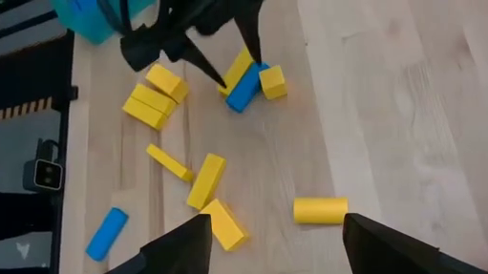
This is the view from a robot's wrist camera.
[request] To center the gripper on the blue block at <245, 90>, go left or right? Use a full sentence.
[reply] With respect to the fingers, the blue block at <245, 90> is located on the left.
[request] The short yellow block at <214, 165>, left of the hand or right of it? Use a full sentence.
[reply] In this image, the short yellow block at <214, 165> sits on the gripper's left.
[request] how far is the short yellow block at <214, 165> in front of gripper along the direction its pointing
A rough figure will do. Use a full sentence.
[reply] Along the tool axis, the short yellow block at <214, 165> sits beyond the tool tip by 29 centimetres.
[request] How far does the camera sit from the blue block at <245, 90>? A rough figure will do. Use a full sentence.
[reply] From where the picture was taken, the blue block at <245, 90> is about 43 centimetres away.
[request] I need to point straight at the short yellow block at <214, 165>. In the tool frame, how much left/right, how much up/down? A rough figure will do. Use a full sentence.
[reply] The in-plane displacement from the gripper axis to the short yellow block at <214, 165> amounts to 6 centimetres left and 8 centimetres down.
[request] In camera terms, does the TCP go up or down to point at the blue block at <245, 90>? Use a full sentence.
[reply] In the wrist camera image, pointing straight at the blue block at <245, 90> requires the gripper to move up.
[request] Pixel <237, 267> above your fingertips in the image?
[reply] No.
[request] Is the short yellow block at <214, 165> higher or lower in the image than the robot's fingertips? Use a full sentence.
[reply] In the image, the short yellow block at <214, 165> appears higher than the robot's fingertips.
